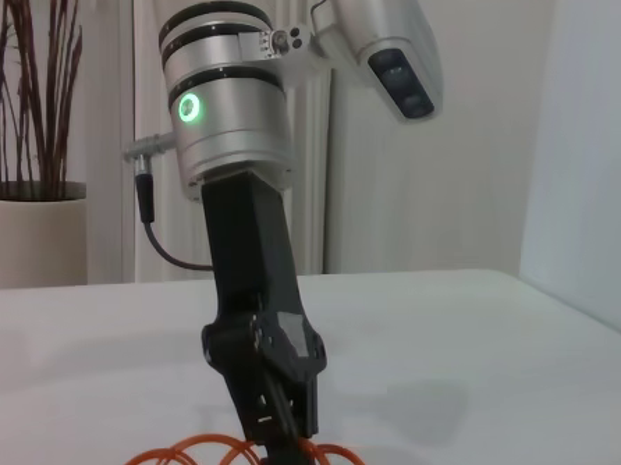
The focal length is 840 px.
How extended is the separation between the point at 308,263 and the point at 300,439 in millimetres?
1298

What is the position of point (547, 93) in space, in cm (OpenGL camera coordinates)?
(22.5, 13.2, -79.7)

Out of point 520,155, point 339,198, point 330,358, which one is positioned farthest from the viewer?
point 339,198

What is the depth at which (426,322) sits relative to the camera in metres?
0.709

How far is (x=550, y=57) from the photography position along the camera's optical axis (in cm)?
79.1

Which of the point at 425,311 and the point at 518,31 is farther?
the point at 518,31

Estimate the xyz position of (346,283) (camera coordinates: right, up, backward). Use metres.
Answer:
(0.034, -0.049, -0.813)

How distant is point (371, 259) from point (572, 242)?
0.713m

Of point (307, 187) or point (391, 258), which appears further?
point (307, 187)

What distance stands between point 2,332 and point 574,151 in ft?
1.657

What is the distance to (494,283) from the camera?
835 mm

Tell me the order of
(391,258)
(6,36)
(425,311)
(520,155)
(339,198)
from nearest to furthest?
(425,311)
(520,155)
(391,258)
(339,198)
(6,36)

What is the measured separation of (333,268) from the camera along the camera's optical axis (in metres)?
1.642

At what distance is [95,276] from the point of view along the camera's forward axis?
1821 millimetres

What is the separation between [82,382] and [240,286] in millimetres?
249

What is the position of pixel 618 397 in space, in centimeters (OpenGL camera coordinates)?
(21.1, -11.3, -57.0)

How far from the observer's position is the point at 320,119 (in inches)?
62.89

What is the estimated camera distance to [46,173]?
6.738ft

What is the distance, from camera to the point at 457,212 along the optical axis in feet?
3.806

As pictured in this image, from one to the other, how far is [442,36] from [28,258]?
1.207 m

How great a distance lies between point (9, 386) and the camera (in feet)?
1.819

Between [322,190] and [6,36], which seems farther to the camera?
[6,36]

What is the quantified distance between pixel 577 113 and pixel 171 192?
93.5 cm
